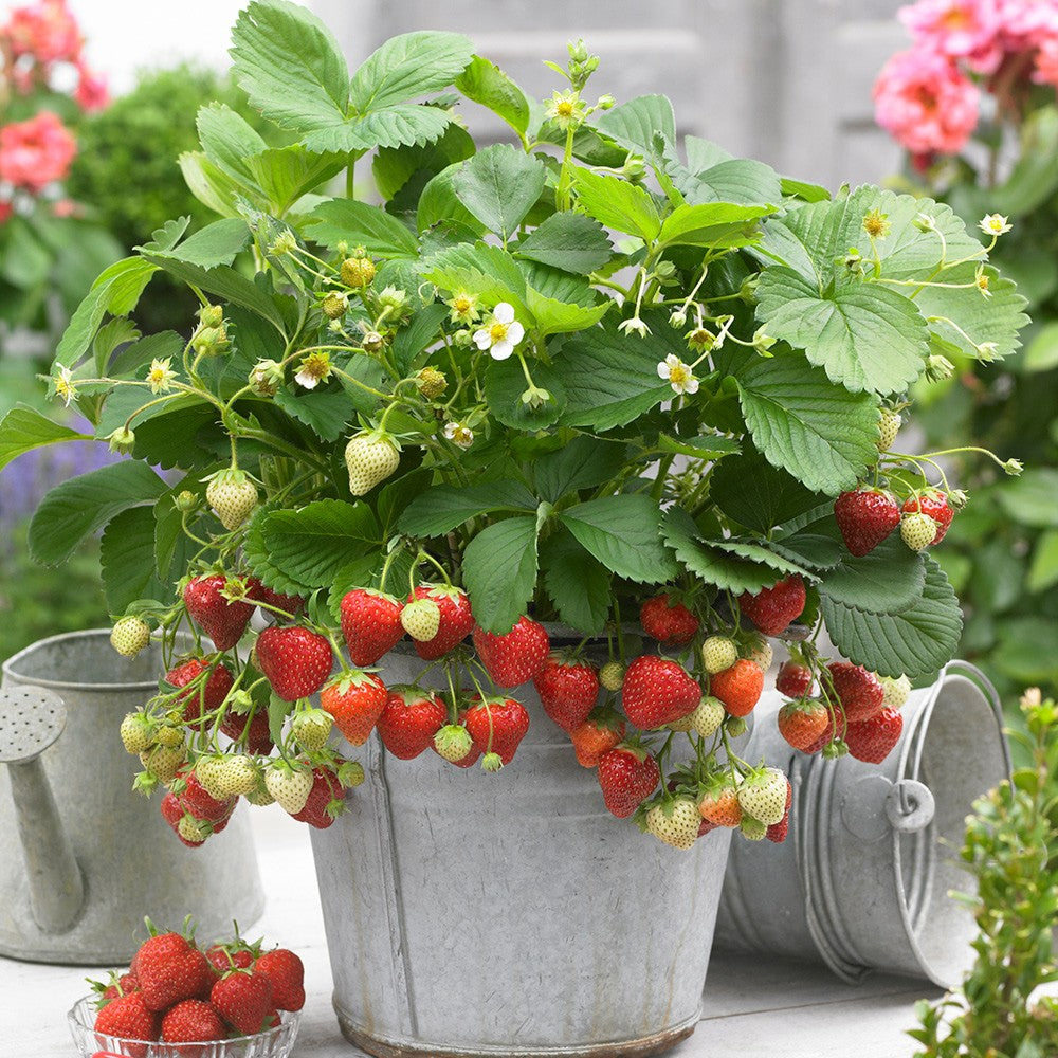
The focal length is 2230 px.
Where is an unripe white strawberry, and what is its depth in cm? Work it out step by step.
Location: (369, 461)
Edge pixels: (353, 494), (382, 435)
Size in pixels = √((382 - 353)² + (494 - 435)²) = 66 px
Actual size ≈ 2.9 cm
Depth = focal length × actual size / size in pixels = 2230 × 2.9 / 66 = 98.0 cm
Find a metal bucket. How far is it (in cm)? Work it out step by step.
Location: (872, 842)
Edge pixels: (789, 953), (989, 683)
Size in pixels = √((989 - 789)² + (953 - 683)²) = 336 px
Actual size ≈ 18.2 cm
Depth = focal length × actual size / size in pixels = 2230 × 18.2 / 336 = 120.8 cm
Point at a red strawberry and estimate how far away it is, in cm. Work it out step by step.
Location: (657, 692)
Edge pixels: (621, 690), (700, 693)
Size in pixels = √((700 - 621)² + (693 - 690)²) = 79 px
Actual size ≈ 3.5 cm
Depth = focal length × actual size / size in pixels = 2230 × 3.5 / 79 = 98.8 cm
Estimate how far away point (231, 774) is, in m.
1.013
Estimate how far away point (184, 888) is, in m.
1.231
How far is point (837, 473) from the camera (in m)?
0.989
